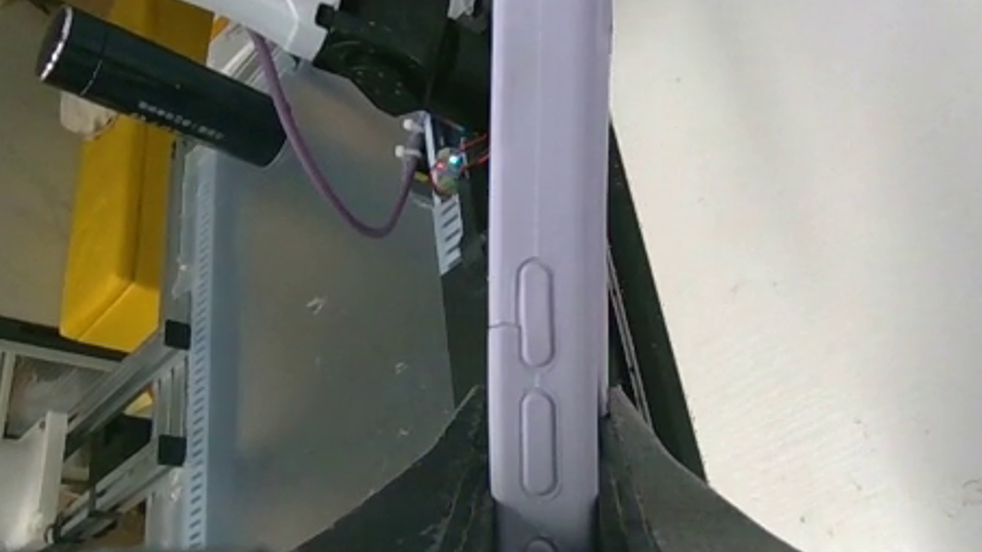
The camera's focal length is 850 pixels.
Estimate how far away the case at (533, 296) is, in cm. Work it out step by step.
Real span ≈ 1.3 cm
Endpoints: (489, 296), (606, 298)
Span in the image = √((606 - 489)² + (298 - 296)²) = 117 px
Depth = focal length · real span / span in the image = 850 · 1.3 / 117 = 9.4 cm
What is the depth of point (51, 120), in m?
2.388
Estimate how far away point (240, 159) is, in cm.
79.8
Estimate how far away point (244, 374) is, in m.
0.739
